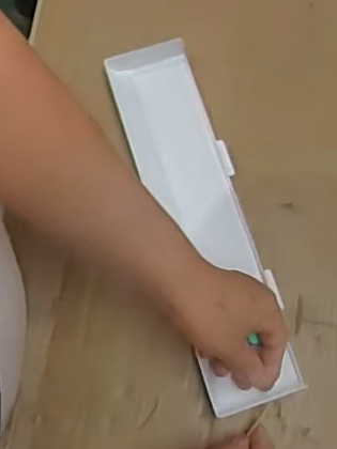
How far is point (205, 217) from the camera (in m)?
0.525
